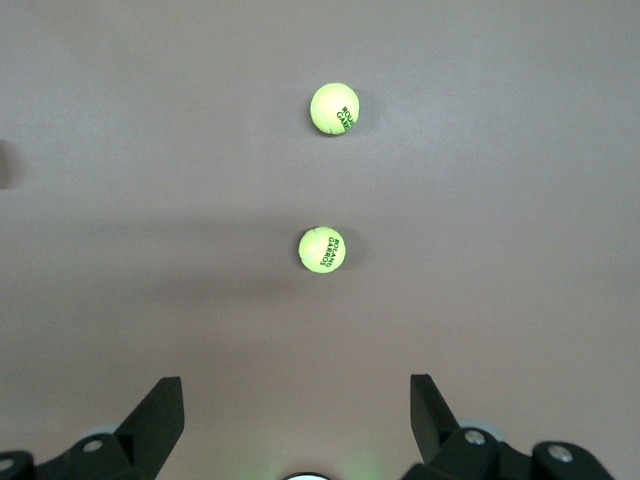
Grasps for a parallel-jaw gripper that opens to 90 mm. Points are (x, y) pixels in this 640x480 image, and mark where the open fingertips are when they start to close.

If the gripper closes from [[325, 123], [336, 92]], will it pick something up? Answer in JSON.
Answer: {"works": false, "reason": "too_narrow"}

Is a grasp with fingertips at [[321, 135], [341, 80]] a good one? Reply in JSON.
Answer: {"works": true}

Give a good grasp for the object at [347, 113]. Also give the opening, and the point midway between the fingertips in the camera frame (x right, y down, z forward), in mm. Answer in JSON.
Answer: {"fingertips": [[304, 109], [365, 111]], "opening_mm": 86, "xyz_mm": [17, -186, 545]}

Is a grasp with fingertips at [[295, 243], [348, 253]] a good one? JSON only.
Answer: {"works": true}

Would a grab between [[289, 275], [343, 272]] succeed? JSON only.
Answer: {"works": false, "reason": "slips"}

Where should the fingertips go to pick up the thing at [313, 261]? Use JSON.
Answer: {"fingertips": [[293, 244], [351, 251]]}

